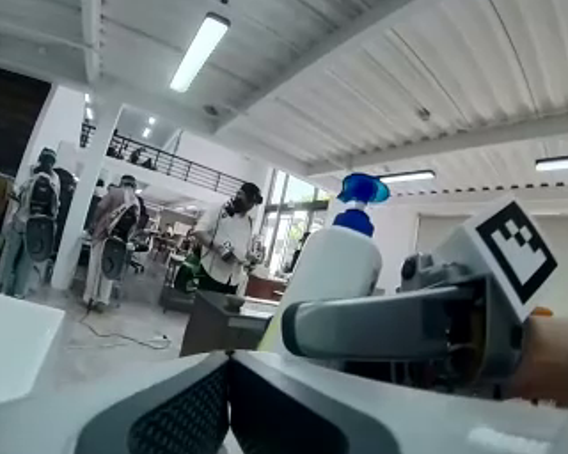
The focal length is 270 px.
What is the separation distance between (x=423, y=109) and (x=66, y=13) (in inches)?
148.98

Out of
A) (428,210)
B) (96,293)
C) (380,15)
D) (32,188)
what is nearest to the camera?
(380,15)

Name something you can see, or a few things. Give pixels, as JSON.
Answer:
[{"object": "bottle", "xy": [338, 268]}]

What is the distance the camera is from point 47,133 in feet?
9.163

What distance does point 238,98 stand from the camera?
3113 millimetres

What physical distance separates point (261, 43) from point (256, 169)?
11.593 ft

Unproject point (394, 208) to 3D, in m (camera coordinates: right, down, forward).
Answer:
(2.270, -0.373, 5.429)

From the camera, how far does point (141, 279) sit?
344.9cm

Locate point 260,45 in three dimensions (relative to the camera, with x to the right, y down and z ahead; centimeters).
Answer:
(-16.7, -165.0, 215.4)

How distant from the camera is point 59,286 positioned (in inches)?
101.80

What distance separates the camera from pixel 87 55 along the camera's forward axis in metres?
2.120

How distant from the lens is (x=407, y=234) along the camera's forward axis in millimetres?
5197

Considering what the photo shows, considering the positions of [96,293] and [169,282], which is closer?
[96,293]

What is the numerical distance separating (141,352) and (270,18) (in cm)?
300.1

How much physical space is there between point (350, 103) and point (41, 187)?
10.898 feet

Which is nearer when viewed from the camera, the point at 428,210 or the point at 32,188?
the point at 32,188

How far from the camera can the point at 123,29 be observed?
77.73 inches

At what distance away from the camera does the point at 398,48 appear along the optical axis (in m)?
1.936
